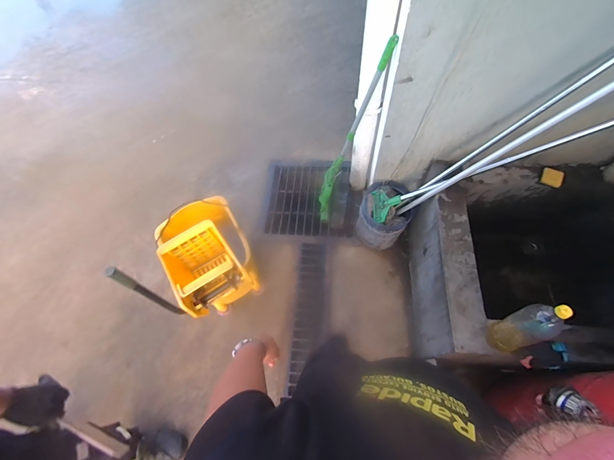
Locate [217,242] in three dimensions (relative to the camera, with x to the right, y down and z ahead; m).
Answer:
(-0.364, 0.053, 1.201)

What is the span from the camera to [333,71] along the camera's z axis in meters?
2.303

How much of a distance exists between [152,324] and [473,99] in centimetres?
186.6

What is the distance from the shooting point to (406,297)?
1.516 metres

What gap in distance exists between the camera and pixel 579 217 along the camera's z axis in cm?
121.3

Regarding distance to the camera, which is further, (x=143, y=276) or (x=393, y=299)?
(x=143, y=276)

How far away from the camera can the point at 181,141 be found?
85.21 inches

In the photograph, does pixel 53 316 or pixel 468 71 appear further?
pixel 53 316

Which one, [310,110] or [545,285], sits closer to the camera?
[545,285]

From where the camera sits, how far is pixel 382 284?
1.548 meters

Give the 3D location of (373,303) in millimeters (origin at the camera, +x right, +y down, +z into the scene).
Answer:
(360, 399, 1548)

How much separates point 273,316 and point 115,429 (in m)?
0.770

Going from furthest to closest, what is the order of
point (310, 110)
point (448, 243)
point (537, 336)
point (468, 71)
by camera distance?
point (310, 110) → point (448, 243) → point (468, 71) → point (537, 336)

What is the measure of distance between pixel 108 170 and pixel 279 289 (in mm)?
1544

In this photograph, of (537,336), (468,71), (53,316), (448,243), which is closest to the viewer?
(537,336)

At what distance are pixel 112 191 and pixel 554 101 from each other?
2449 millimetres

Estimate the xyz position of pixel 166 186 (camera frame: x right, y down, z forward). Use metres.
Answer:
(-0.970, -0.301, 2.034)

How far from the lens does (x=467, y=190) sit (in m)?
1.296

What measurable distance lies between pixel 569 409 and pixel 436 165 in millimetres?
1062

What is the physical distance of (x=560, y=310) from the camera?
706 mm

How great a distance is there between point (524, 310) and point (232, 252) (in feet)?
3.140

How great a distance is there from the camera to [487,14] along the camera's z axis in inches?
30.64

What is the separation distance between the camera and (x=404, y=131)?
1171 mm
